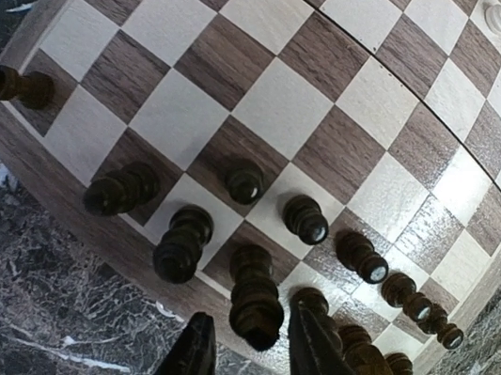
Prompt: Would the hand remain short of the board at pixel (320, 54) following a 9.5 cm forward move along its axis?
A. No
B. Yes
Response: A

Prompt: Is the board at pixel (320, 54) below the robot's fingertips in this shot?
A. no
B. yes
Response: A

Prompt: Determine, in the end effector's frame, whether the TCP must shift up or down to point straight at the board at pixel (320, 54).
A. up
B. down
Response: A

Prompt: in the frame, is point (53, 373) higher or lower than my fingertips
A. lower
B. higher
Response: A

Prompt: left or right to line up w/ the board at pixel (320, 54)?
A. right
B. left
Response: A

